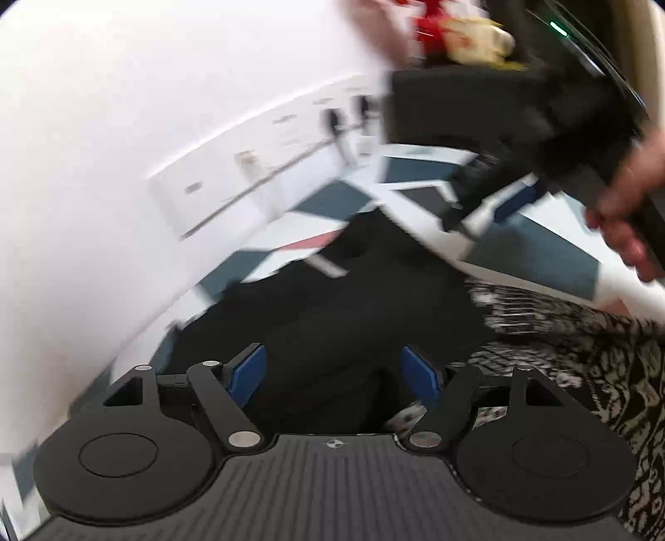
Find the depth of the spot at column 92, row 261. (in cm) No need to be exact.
29 cm
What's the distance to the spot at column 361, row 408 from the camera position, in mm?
198 mm
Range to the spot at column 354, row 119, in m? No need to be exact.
0.52 m
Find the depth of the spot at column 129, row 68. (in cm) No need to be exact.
24 cm
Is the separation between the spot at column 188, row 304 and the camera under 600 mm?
yes
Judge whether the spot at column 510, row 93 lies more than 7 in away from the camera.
yes
